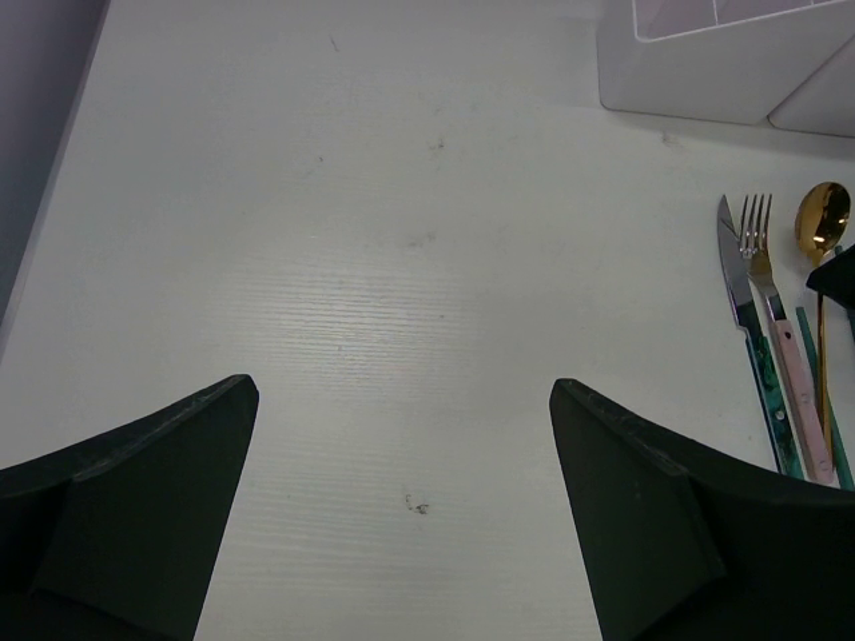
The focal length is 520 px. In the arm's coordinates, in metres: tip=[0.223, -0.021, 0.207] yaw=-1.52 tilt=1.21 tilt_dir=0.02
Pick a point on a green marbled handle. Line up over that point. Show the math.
Green marbled handle: pixel (779, 428)
Spot straight below the gripper: (391, 453)
Error right in the picture ≈ 0.264 m
Error up in the picture ≈ 0.019 m
Picture right, in the arm's axes = (cos(yaw), sin(yaw)) = (cos(-1.52), sin(-1.52)) = (0.051, -0.999)
Picture up, in the arm's axes = (-sin(yaw), cos(yaw)) = (0.999, 0.051)
Move = error right · picture right + error up · picture up = 0.264 · (0.051, -0.999) + 0.019 · (0.999, 0.051) = (0.032, -0.263) m
New position = tip + move = (0.223, -0.021) + (0.032, -0.263) = (0.255, -0.284) m
Distance to move = √(0.032² + (-0.263)²) = 0.265 m
Lined up already (within 0.02 m)? 0.265 ≥ 0.02, so no
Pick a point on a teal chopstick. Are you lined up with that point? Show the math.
Teal chopstick: pixel (844, 474)
Spot straight below the gripper: (391, 453)
Error right in the picture ≈ 0.308 m
Error up in the picture ≈ -0.012 m
Picture right, in the arm's axes = (cos(yaw), sin(yaw)) = (cos(-1.52), sin(-1.52)) = (0.051, -0.999)
Picture up, in the arm's axes = (-sin(yaw), cos(yaw)) = (0.999, 0.051)
Move = error right · picture right + error up · picture up = 0.308 · (0.051, -0.999) + (-0.012) · (0.999, 0.051) = (0.004, -0.308) m
New position = tip + move = (0.223, -0.021) + (0.004, -0.308) = (0.227, -0.329) m
Distance to move = √(0.004² + (-0.308)²) = 0.308 m
Lined up (within 0.02 m)? 0.308 ≥ 0.02, so no
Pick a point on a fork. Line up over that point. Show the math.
Fork: pixel (755, 227)
Spot straight below the gripper: (391, 453)
Error right in the picture ≈ 0.281 m
Error up in the picture ≈ 0.175 m
Picture right, in the arm's axes = (cos(yaw), sin(yaw)) = (cos(-1.52), sin(-1.52)) = (0.051, -0.999)
Picture up, in the arm's axes = (-sin(yaw), cos(yaw)) = (0.999, 0.051)
Move = error right · picture right + error up · picture up = 0.281 · (0.051, -0.999) + 0.175 · (0.999, 0.051) = (0.189, -0.272) m
New position = tip + move = (0.223, -0.021) + (0.189, -0.272) = (0.412, -0.293) m
Distance to move = √(0.189² + (-0.272)²) = 0.331 m
Lined up already (within 0.02 m)? 0.331 ≥ 0.02, so no
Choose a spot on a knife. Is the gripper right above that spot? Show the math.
Knife: pixel (735, 270)
Spot straight below the gripper: (391, 453)
Error right in the picture ≈ 0.257 m
Error up in the picture ≈ 0.137 m
Picture right, in the arm's axes = (cos(yaw), sin(yaw)) = (cos(-1.52), sin(-1.52)) = (0.051, -0.999)
Picture up, in the arm's axes = (-sin(yaw), cos(yaw)) = (0.999, 0.051)
Move = error right · picture right + error up · picture up = 0.257 · (0.051, -0.999) + 0.137 · (0.999, 0.051) = (0.150, -0.250) m
New position = tip + move = (0.223, -0.021) + (0.150, -0.250) = (0.373, -0.271) m
Distance to move = √(0.150² + (-0.250)²) = 0.292 m
Lined up (within 0.02 m)? 0.292 ≥ 0.02, so no
